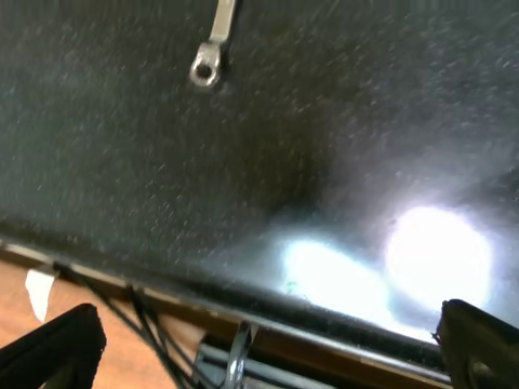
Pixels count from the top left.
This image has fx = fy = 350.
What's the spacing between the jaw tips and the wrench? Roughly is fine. 19 cm.
